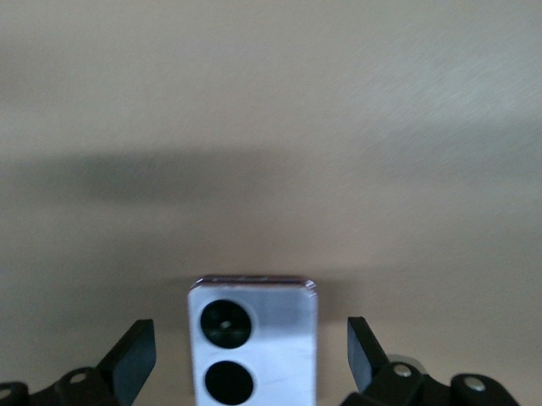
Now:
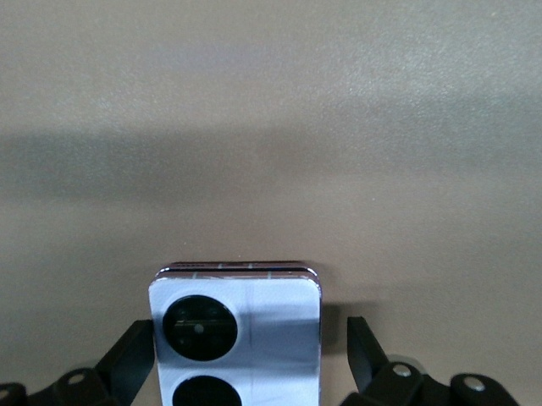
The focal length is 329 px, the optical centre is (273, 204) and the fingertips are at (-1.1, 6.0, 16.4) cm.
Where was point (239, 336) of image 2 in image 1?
[254, 331]
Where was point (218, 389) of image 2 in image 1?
[237, 371]
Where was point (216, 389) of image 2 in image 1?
[236, 371]
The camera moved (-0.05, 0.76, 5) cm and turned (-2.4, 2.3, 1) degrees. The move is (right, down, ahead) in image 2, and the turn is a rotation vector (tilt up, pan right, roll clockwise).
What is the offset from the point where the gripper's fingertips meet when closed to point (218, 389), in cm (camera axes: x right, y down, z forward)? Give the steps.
Same point in image 1: (237, 371)
Lens distortion: small
Corrected for the turn = (237, 371) rotated by (2.4, -2.3, -1) degrees = (227, 355)
Shift in y = 355 − 389 = -34 px
Pixels from centre = 355 − 204 = 151 px
Depth = (focal length × move down − pixels from centre × move ahead) ÷ shift = (329 × 0.76 − 151 × 5) ÷ (-34) = (250.04 − 755) ÷ (-34) = -504.96 ÷ (-34) = 14.9 cm
Right of the camera = (x − centre x) × depth ÷ focal length = (218 − 273) × 14.9 ÷ 329 = -2.5 cm
Down from the camera = (y − centre y) × depth ÷ focal length = (389 − 204) × 14.9 ÷ 329 = 8.4 cm
Offset = (right, down, depth) − fingertips = (-2.5, 8.4, 14.9) − (-1.1, 6.0, 16.4) = (-1.4, 2.4, -1.5) cm
Is that point where the fingertips would close? no
